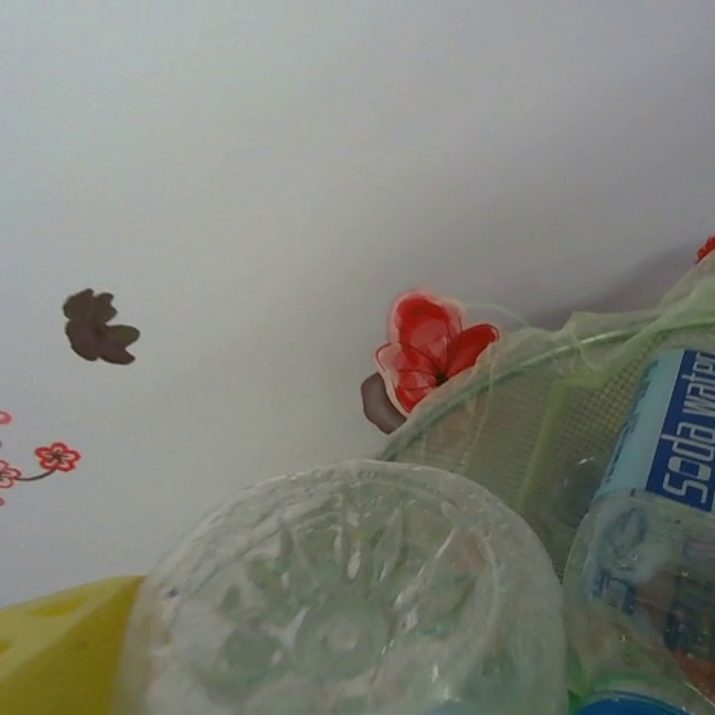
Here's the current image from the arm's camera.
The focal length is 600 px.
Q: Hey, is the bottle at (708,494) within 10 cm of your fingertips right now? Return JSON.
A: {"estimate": true}
